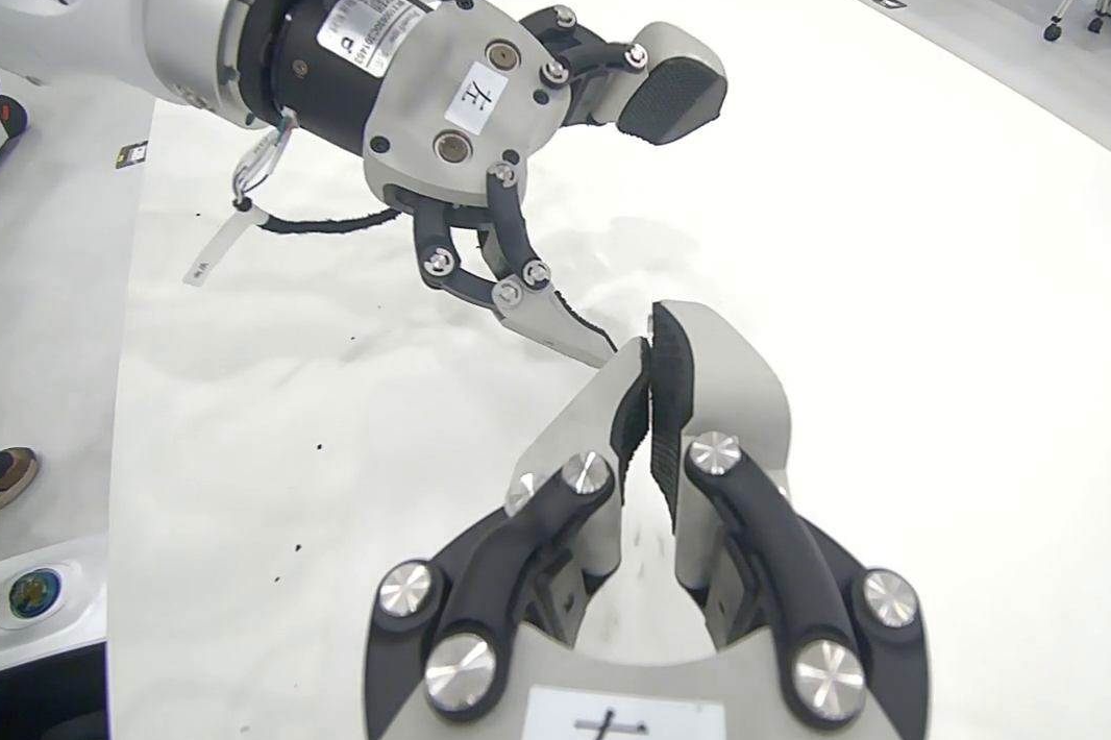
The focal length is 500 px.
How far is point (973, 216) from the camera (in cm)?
28.3
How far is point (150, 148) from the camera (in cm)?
34.2
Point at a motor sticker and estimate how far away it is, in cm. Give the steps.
Pixel: (364, 30)
Endpoints: (336, 3), (399, 46)
Apparent span = √((399 - 336)² + (46 - 3)²) = 76 px
Real span ≈ 2.1 cm
Depth = focal length × real span / apparent span = 500 × 2.1 / 76 = 13.8 cm
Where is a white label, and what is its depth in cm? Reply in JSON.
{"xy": [473, 98], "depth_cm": 16.2}
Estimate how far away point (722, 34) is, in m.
0.413
